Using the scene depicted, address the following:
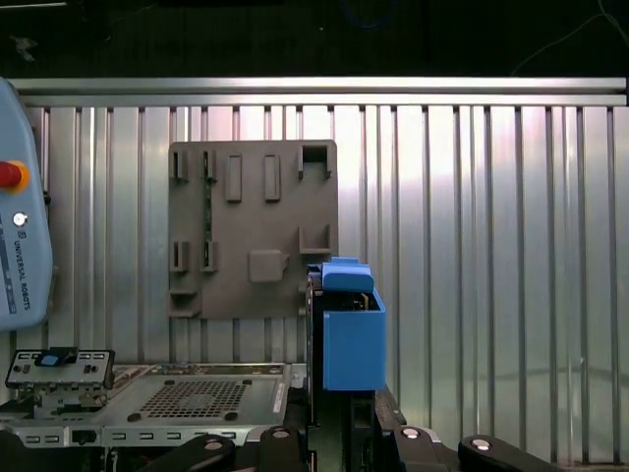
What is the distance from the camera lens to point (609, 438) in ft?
1.592

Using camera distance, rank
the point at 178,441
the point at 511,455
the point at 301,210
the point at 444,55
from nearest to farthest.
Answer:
the point at 511,455
the point at 178,441
the point at 301,210
the point at 444,55

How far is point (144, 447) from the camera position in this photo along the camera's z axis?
31.5 cm

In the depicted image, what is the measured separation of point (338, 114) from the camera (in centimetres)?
48.7

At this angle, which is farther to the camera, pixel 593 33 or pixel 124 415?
pixel 593 33

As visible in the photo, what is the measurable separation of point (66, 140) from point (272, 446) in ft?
1.691

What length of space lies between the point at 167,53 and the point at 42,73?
0.426 metres

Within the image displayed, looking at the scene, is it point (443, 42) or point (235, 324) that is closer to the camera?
point (235, 324)

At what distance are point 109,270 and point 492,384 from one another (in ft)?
1.637

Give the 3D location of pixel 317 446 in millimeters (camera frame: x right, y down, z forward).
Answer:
(1, 66, 123)

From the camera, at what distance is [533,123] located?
0.491 m

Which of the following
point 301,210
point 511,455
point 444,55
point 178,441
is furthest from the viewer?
point 444,55

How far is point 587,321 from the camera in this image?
0.487 metres

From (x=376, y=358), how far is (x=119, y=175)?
0.464 metres

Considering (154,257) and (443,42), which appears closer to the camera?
(154,257)

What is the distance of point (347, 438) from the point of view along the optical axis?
12.2cm

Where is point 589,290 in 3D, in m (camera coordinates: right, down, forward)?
(0.348, 0.063, 0.488)

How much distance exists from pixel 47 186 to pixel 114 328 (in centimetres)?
19.6

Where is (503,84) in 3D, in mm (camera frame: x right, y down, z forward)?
(239, -199, 488)

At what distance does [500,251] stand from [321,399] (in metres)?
0.434

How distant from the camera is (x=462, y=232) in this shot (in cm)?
48.7

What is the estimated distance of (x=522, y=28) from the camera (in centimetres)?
132.9

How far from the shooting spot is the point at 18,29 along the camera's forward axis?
129.7cm
